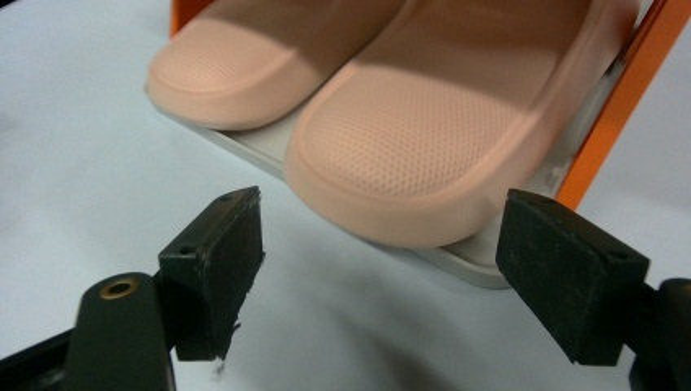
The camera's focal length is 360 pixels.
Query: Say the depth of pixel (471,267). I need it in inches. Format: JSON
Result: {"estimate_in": 5}
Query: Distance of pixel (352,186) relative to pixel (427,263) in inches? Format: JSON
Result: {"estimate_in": 2}
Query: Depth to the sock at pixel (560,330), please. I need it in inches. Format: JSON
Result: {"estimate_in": null}
